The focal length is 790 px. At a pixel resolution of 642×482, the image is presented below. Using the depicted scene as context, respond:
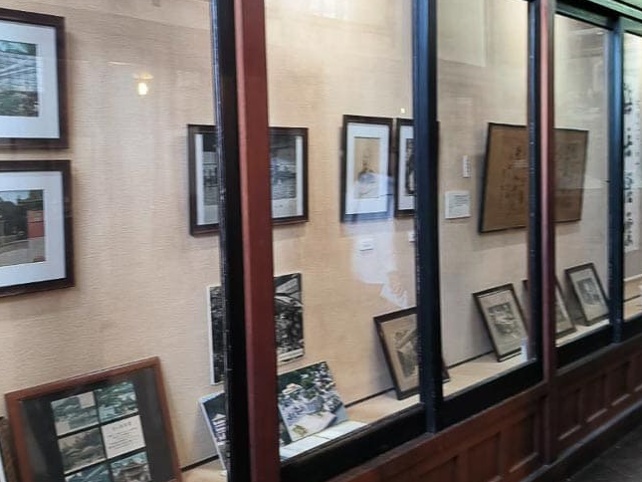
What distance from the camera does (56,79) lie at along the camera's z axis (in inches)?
86.9

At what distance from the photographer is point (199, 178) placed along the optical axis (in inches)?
96.6

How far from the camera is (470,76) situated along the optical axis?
3716mm

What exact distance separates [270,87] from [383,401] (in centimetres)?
134

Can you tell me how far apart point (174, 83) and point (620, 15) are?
3.37m

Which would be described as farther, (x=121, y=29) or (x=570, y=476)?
(x=570, y=476)

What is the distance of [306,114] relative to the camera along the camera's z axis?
3188mm

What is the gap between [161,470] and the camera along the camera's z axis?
2.39 metres

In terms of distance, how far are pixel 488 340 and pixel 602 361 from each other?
119 cm

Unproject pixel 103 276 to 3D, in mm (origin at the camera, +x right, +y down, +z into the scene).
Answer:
(-667, 108, 2374)

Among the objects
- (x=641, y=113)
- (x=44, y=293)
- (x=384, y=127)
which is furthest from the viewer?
(x=641, y=113)

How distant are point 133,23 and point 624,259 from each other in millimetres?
3723

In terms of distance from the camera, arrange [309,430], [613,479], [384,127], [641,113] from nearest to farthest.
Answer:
[309,430] < [384,127] < [613,479] < [641,113]

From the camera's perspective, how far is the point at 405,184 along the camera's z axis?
341 centimetres

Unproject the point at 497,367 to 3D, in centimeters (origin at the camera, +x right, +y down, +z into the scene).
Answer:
(82, 59, 373)

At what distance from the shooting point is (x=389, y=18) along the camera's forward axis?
3.21 metres

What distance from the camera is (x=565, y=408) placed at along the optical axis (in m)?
4.28

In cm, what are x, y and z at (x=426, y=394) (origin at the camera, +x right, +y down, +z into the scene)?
(42, 62, 322)

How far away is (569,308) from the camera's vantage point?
15.0 feet

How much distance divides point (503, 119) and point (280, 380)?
6.02 feet

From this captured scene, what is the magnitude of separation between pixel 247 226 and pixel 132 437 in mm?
744

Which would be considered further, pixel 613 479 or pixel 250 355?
pixel 613 479
